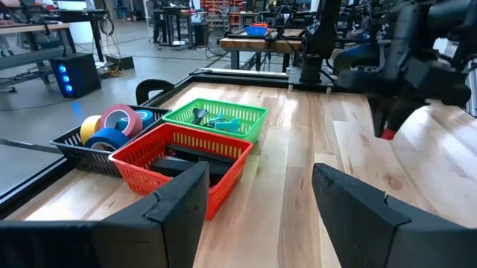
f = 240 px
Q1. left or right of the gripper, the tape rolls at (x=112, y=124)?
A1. left

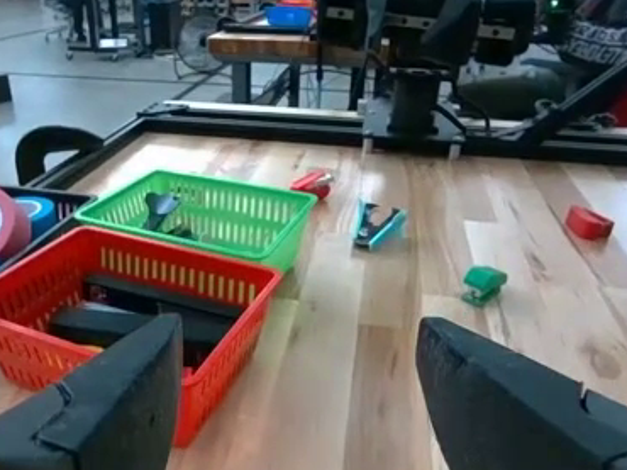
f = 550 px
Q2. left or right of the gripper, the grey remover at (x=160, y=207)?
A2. left

